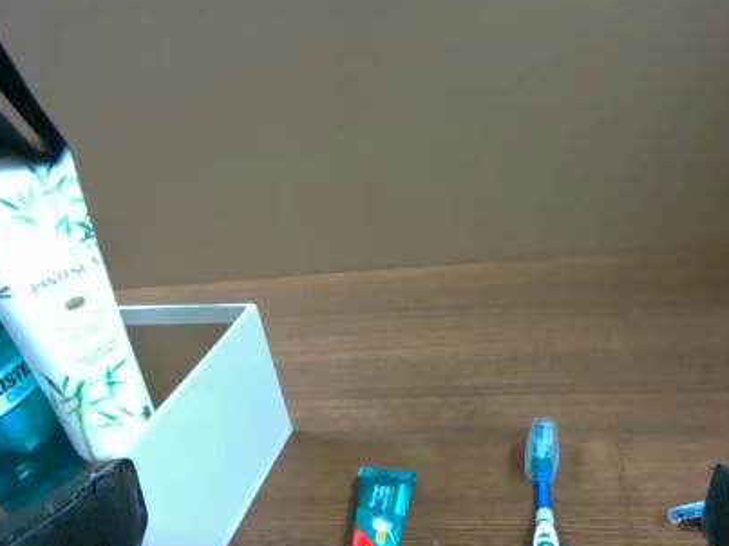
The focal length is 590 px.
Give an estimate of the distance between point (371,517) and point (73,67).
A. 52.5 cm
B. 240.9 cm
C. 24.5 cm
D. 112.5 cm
A. 52.5 cm
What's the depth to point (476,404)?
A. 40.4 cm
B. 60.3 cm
A. 40.4 cm
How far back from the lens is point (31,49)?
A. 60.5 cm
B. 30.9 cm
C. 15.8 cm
A. 60.5 cm
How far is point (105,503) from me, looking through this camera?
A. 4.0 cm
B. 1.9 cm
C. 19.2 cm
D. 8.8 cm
D. 8.8 cm
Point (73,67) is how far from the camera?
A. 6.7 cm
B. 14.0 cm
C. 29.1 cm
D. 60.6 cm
D. 60.6 cm
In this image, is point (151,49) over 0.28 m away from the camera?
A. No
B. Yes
B. Yes
